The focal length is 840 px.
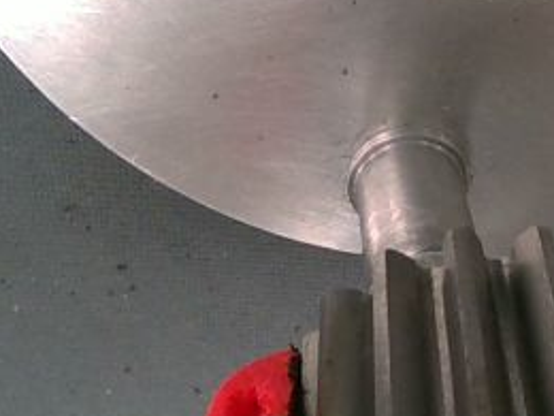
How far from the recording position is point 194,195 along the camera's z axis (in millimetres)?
116

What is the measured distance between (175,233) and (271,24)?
0.045 metres

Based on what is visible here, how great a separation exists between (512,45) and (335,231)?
0.038 m

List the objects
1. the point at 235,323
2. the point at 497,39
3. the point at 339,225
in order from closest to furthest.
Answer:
the point at 497,39 → the point at 339,225 → the point at 235,323

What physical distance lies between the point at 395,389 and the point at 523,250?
20mm

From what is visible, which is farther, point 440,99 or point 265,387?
point 440,99

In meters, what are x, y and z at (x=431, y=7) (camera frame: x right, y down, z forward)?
(0.019, -0.024, 0.098)

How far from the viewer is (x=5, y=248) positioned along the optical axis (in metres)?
0.136

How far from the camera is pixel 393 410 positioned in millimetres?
73

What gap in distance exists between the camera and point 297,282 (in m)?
0.140

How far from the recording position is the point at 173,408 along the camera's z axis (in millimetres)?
157

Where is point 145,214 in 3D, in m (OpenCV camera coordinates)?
(-0.020, 0.001, 0.132)

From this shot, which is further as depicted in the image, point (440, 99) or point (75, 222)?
point (75, 222)

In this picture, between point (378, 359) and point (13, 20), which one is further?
point (13, 20)

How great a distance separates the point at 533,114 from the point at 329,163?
28 mm

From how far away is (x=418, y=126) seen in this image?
10.9 cm

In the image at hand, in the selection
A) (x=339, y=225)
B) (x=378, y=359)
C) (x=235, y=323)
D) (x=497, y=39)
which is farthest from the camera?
(x=235, y=323)

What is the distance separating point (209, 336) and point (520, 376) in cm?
8.0

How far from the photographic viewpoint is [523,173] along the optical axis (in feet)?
0.374

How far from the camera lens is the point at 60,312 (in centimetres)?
14.3

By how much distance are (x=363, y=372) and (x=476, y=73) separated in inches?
1.72

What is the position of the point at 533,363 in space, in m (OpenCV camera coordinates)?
(0.024, 0.014, 0.074)

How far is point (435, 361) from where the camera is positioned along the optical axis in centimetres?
7.7
